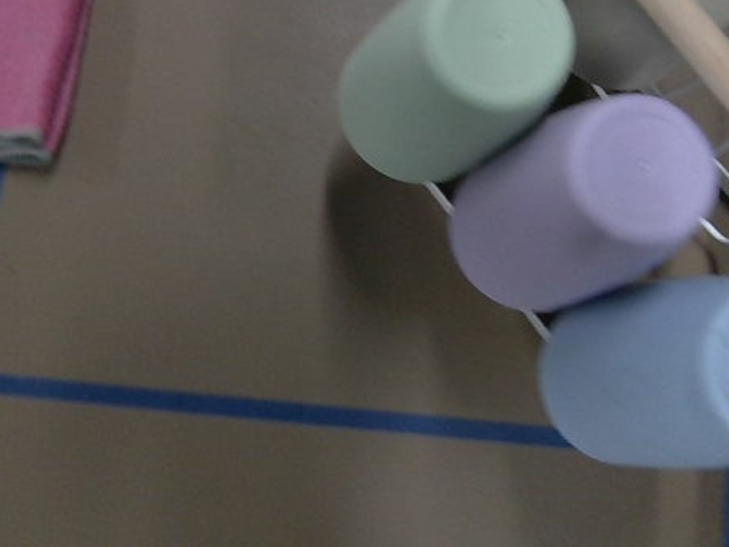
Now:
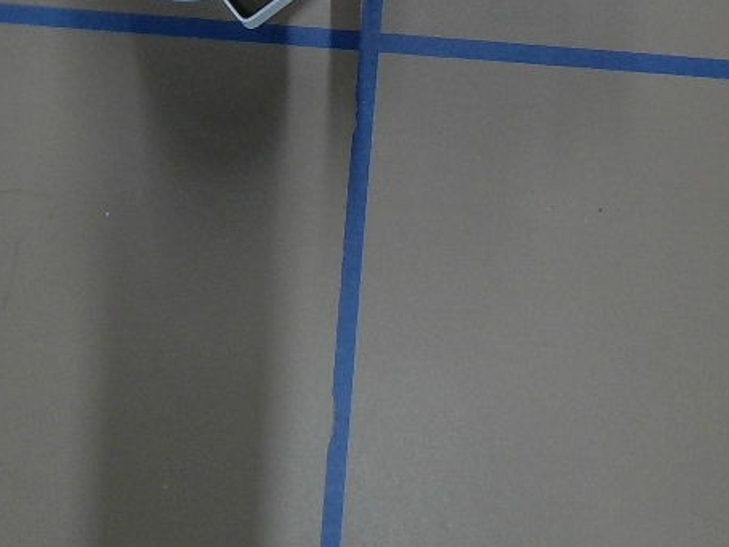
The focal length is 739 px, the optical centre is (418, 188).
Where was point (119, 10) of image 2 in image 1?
[489, 418]
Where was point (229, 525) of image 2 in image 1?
out of view
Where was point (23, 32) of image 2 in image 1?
[393, 441]
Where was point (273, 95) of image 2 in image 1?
[642, 511]
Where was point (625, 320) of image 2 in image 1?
out of view
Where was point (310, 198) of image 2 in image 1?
out of view
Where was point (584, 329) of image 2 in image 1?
out of view
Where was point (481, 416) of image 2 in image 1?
out of view
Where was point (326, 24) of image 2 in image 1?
hidden
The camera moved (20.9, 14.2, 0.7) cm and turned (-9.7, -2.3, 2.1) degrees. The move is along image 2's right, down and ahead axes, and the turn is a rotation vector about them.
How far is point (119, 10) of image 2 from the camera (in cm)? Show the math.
Same point in image 1: (489, 418)
Lens distortion: small
Corrected for the turn = (489, 418) rotated by (9.7, 2.3, -2.1) degrees = (522, 284)
Shift in x = 522 - 119 = 403 px
Pixels from centre = 522 - 418 = 104 px
Depth = (focal length × move right - pixels from centre × move ahead) / shift = (739 × 20.9 - 104 × 0.7) / 403 = (15445.1 - 72.8) / 403 = 15372.3 / 403 = 38.1 cm
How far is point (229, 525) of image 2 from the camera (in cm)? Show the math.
Same point in image 1: out of view, so can't triangulate
Depth ≈ 37.8 cm
